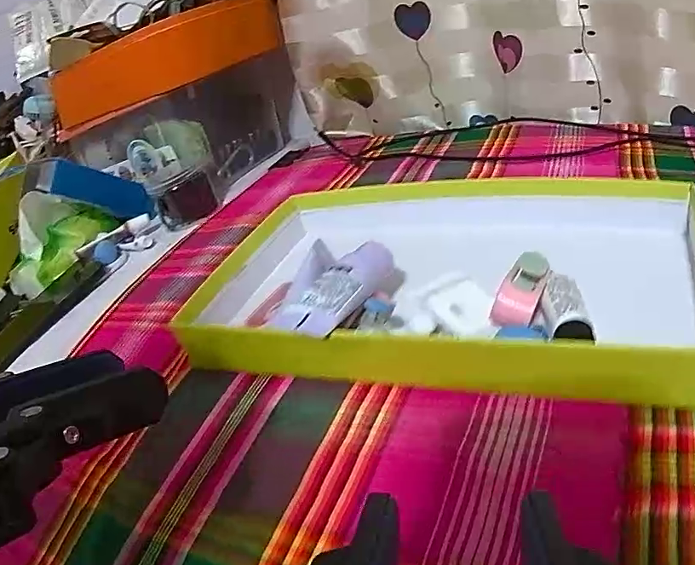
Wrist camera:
Please report the distance between the lens and the spot at (694, 396).
Maybe 171 mm.
How far is the spot at (490, 96) from me, looking through this camera?
Around 560 mm.
How far does the camera sit from the spot at (90, 406)?
About 136 mm from the camera.
Please tell me the depth of the spot at (510, 414) as seen from the camera.
Its depth is about 206 mm.
